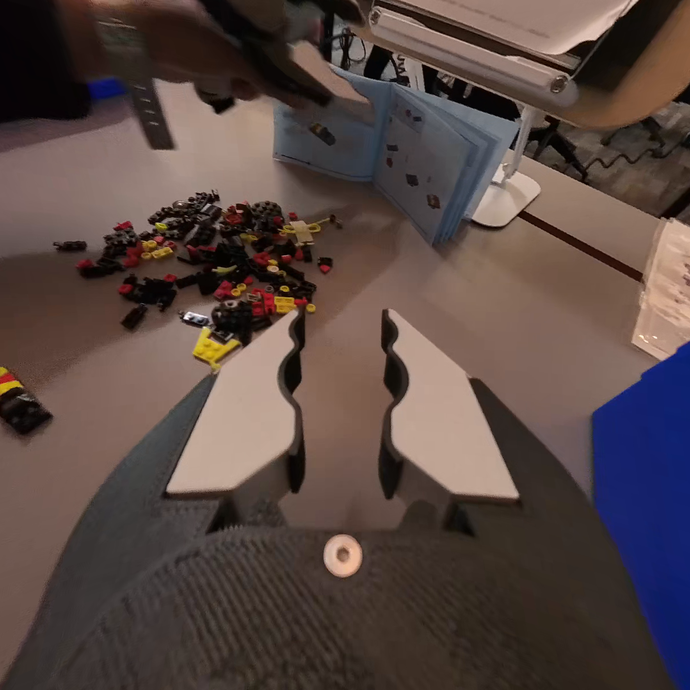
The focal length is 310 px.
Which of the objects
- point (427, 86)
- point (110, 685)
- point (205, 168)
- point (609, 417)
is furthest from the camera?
point (427, 86)

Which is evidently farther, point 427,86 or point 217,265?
point 427,86

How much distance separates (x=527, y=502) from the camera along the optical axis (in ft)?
0.20

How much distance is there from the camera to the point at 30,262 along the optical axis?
26.0 centimetres

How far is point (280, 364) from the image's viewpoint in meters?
0.10

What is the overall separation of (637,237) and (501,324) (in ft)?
0.94

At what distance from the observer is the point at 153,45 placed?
0.22 metres

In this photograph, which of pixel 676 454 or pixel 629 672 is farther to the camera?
pixel 676 454

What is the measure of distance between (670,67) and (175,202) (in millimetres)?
426

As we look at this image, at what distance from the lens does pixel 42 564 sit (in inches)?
6.23

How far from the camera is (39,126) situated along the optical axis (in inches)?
14.62

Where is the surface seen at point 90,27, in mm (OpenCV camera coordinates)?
(-170, -213, 205)

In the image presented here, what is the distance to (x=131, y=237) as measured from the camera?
0.28 m

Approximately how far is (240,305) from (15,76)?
20.4 cm

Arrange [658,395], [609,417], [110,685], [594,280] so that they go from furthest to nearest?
[594,280]
[609,417]
[658,395]
[110,685]

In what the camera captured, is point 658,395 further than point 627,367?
No

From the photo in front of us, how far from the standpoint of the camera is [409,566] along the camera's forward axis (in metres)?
0.05

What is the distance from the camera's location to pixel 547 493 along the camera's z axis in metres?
0.06

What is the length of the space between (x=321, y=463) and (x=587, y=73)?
1.183 feet

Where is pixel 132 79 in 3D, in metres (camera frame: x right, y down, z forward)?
(-0.157, -0.196, 0.226)

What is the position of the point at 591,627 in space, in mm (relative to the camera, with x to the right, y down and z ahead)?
(34, 39, 44)

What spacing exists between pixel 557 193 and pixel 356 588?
22.00 inches

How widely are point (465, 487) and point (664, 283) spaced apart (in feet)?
1.47
